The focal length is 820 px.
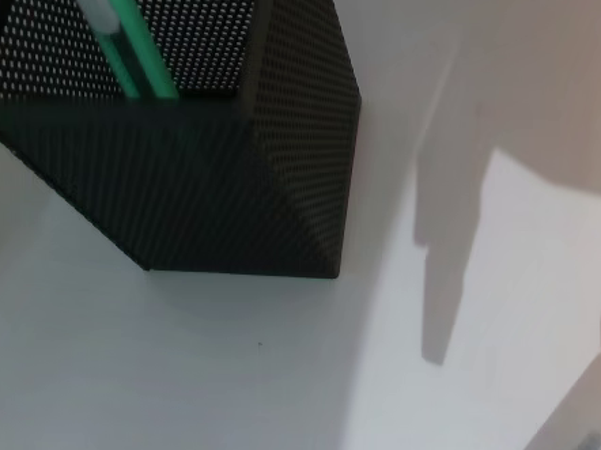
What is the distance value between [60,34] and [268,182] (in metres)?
0.076

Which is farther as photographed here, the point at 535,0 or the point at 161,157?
the point at 535,0

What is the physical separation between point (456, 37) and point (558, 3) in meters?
0.037

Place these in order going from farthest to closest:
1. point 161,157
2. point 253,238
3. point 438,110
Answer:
1. point 438,110
2. point 253,238
3. point 161,157

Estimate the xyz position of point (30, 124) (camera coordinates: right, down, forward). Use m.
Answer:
(-0.063, -0.024, 0.196)

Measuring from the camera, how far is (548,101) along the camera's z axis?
279mm

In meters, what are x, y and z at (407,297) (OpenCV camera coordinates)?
(0.034, 0.023, 0.260)

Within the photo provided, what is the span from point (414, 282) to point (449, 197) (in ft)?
0.104

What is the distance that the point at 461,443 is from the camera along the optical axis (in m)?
0.237

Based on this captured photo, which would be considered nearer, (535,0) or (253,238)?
(253,238)

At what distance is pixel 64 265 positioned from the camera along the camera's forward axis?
298 mm

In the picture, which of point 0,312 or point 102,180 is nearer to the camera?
point 102,180

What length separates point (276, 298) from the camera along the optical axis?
271 mm

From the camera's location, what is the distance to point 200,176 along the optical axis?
0.211 meters

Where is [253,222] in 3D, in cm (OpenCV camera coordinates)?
(-1.3, -0.1, 23.4)

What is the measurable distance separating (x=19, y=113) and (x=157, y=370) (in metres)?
0.109

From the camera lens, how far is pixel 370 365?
25.4 centimetres

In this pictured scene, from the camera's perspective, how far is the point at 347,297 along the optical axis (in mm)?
265

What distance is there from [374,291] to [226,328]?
0.166 ft

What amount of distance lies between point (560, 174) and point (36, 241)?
187mm

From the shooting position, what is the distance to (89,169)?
0.215 meters

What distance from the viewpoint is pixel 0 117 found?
195 millimetres

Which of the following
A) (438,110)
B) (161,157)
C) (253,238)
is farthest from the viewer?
(438,110)
